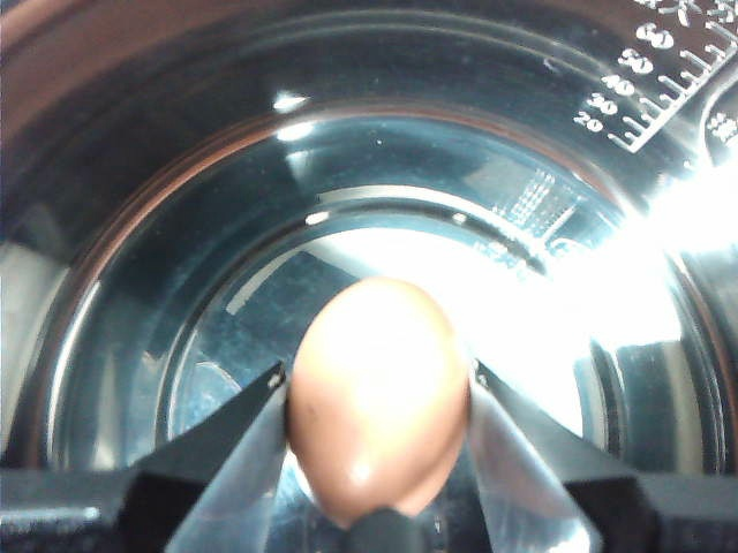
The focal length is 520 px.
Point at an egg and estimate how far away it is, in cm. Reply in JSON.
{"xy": [377, 398], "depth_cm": 10.2}
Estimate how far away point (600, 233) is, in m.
0.160
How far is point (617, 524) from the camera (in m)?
0.064
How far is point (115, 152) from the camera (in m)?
0.137
